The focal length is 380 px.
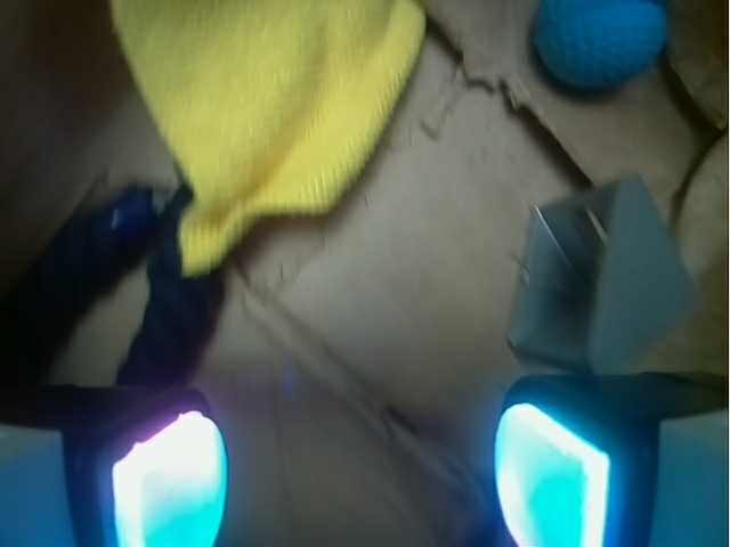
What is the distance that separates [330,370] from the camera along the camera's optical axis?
0.130m

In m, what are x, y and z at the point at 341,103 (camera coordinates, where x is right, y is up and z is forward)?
(-0.002, 0.053, 0.112)

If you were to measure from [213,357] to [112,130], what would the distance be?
8.4 centimetres

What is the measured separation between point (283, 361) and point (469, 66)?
0.405 feet

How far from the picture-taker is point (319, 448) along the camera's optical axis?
128 millimetres

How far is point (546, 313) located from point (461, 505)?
0.072 m

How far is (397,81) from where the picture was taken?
0.371ft

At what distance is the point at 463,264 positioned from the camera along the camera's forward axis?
13.3 cm

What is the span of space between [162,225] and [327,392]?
0.078m

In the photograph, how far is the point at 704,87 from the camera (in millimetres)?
123

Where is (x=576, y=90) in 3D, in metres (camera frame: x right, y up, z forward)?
(0.085, 0.070, 0.133)

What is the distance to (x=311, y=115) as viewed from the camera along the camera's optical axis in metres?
0.111

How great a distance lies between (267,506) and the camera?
0.415 ft

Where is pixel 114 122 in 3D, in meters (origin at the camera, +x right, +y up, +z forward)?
(-0.079, 0.053, 0.122)

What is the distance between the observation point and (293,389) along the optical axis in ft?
0.423

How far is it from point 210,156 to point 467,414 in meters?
0.117

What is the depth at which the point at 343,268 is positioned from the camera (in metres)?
0.132

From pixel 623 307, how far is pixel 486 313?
0.045 m
